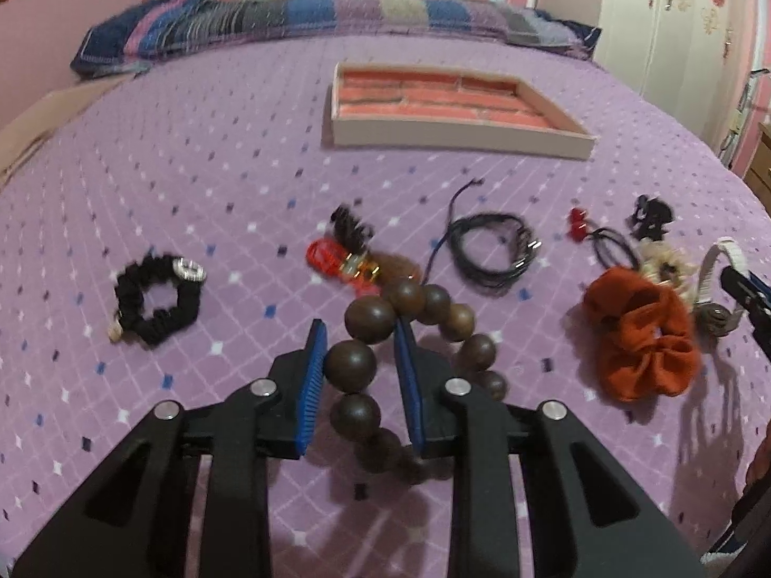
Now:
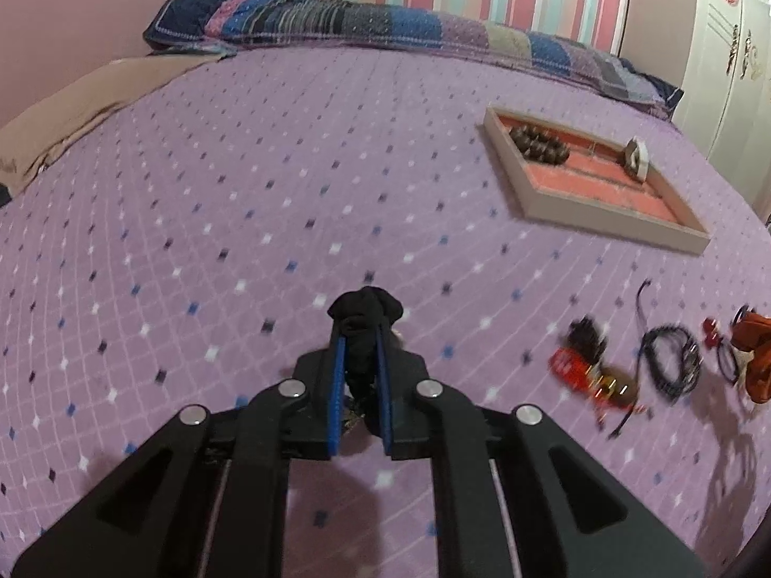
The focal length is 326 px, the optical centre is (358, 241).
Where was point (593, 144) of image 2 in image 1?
[459, 78]
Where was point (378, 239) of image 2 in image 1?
[193, 184]
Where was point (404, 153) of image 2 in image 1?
[246, 120]
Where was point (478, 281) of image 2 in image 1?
[259, 199]
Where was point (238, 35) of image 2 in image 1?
[153, 50]
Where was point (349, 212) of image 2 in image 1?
[181, 171]
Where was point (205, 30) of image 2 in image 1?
[124, 51]
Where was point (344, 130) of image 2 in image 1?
[206, 114]
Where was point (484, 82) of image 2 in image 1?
[366, 49]
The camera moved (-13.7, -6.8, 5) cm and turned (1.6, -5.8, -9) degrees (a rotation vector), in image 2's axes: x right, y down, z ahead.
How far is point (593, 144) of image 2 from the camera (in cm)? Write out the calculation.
In image 1: (459, 78)
Lens distortion: too large to triangulate
Depth ≈ 42.9 cm
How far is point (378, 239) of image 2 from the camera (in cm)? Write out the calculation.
In image 1: (193, 184)
Lens distortion: too large to triangulate
Depth ≈ 25.1 cm
